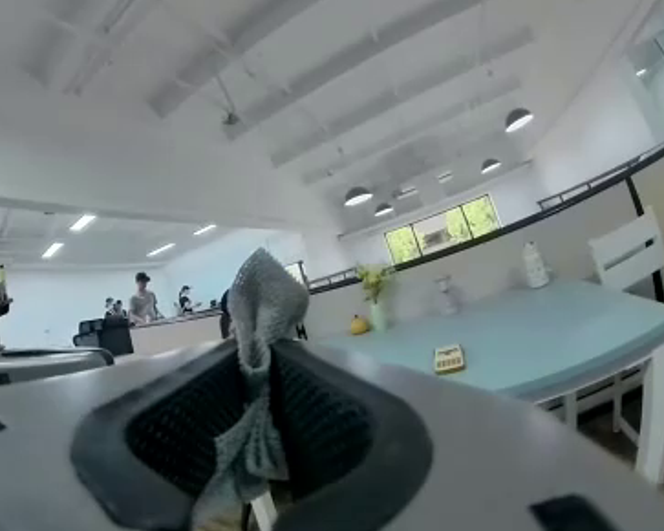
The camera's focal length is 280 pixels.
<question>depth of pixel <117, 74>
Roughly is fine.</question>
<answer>1.8 m</answer>
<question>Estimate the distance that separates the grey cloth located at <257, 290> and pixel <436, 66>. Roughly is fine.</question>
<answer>5.4 m</answer>
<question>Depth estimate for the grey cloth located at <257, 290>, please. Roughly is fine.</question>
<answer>0.1 m</answer>
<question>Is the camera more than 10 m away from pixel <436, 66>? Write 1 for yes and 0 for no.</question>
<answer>0</answer>
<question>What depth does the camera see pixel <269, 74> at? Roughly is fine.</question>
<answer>3.0 m</answer>
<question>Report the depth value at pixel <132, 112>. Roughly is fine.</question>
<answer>2.3 m</answer>
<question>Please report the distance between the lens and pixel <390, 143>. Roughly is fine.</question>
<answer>5.6 m</answer>
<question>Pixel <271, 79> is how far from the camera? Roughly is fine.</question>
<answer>3.1 m</answer>
